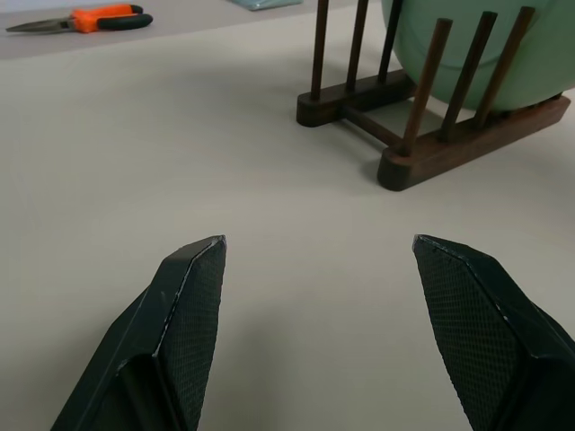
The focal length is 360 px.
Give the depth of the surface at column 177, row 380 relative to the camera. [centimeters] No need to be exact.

That's 6 cm.

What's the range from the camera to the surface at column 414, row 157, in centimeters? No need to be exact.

It's 22 cm away.

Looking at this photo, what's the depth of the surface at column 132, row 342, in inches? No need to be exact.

Depth: 2 in.

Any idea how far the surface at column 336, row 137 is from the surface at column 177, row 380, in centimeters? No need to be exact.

~23 cm

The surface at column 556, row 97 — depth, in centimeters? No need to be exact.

29 cm or so.

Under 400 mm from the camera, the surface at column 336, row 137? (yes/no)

Yes

